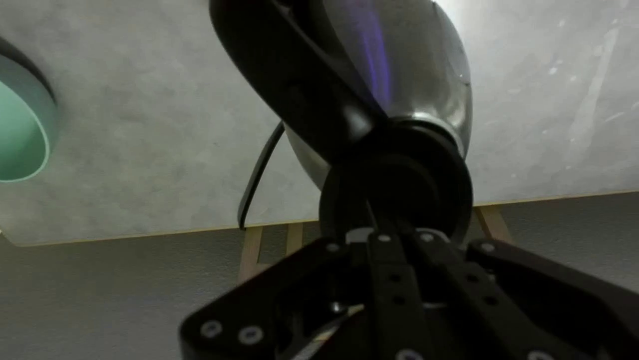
the spot at (436, 259) distance to camera (millimeters):
113
distance from camera to the spot at (63, 293) (millimeters):
619
the spot at (406, 52) distance to camera (millimeters):
235
farther from lens, the spot at (28, 91) or the spot at (46, 167):
spot at (46, 167)
est. distance the spot at (28, 91) to the spot at (188, 228) (millimeters):
285
viewer distance to the spot at (188, 228) (millimeters):
583
direct distance the spot at (63, 293)–the spot at (328, 43) (millimeters):
647
estimated depth of the spot at (328, 43) (millimeters):
231
